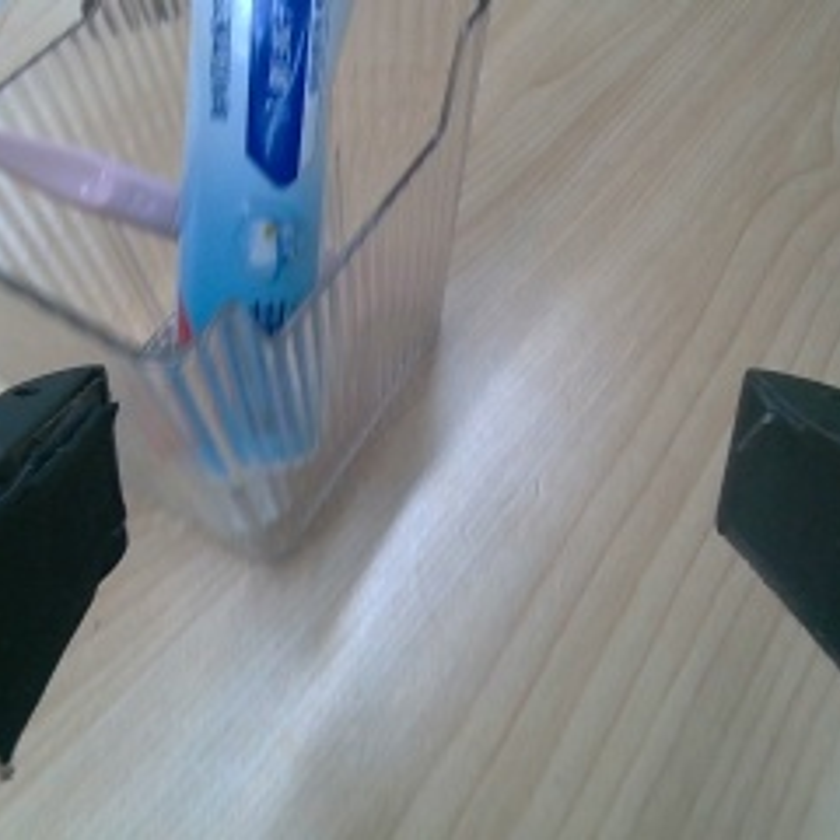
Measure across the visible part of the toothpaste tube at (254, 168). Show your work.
Physical span ≈ 2.7 cm
Endpoints: (187, 165), (323, 173)
Span in the image = √((323 - 187)² + (173 - 165)²) = 136 px
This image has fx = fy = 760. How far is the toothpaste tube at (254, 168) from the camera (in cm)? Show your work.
Depth = focal length · physical span / span in the image = 760 · 2.7 / 136 = 15.1 cm
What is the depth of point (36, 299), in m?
0.118
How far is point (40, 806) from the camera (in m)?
0.177
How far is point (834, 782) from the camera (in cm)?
17.3
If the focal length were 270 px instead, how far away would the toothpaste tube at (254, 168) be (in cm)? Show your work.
Depth = focal length · physical span / span in the image = 270 · 2.7 / 136 = 5.4 cm
